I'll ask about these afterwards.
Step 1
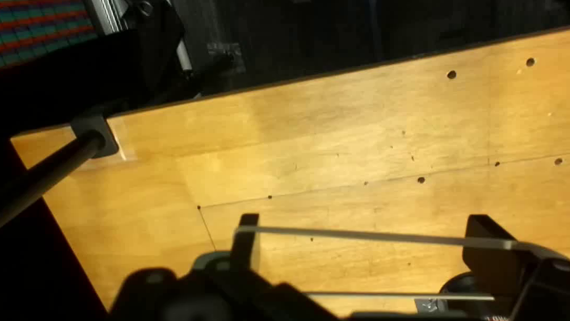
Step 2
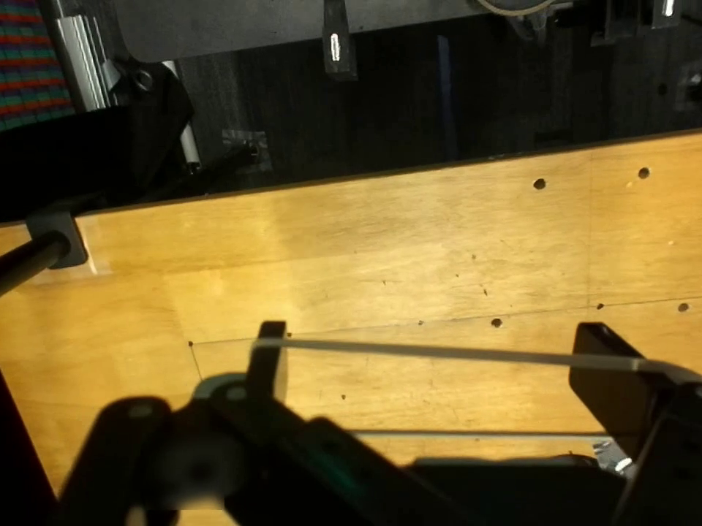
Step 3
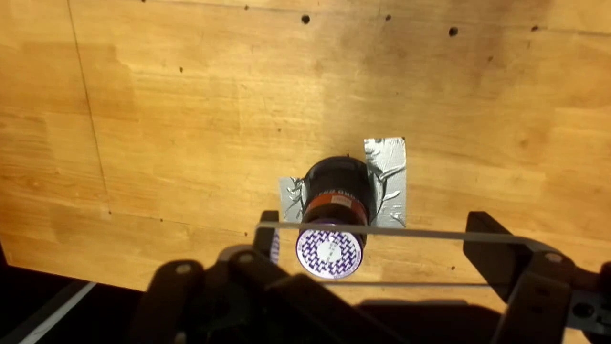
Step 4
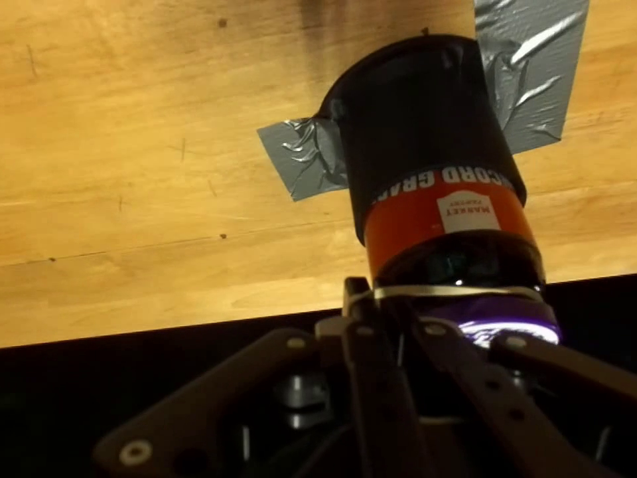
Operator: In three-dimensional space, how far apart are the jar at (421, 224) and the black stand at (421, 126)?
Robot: approx. 2.0in
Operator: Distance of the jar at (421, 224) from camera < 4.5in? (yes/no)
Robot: no
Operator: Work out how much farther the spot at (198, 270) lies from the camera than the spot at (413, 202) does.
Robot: approx. 7.5in
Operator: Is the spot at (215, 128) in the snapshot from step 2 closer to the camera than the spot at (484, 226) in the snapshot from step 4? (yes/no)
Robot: no
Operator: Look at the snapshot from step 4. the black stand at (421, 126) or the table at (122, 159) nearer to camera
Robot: the black stand
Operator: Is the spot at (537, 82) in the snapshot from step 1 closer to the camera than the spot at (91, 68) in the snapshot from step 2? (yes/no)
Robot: yes
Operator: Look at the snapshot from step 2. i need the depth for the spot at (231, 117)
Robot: approx. 53.0in
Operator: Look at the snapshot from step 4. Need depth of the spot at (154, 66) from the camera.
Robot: approx. 9.1in
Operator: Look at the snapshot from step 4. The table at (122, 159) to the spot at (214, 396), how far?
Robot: approx. 8.7in
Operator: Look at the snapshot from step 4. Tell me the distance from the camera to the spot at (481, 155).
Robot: approx. 8.6in
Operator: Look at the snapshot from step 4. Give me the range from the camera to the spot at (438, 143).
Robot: approx. 8.6in
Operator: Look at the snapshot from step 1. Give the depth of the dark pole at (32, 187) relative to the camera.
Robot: approx. 15.6in
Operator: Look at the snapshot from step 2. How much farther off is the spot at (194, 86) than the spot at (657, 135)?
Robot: approx. 35.0in
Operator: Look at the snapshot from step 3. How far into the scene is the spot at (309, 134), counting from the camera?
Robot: approx. 17.5in
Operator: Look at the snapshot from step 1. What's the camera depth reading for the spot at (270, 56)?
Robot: approx. 52.6in
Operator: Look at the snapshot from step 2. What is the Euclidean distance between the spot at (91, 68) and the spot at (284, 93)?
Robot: approx. 17.3in
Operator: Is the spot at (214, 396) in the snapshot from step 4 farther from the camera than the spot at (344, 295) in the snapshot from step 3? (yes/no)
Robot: no
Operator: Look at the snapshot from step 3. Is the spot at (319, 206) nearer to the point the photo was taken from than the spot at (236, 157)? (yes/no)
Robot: yes
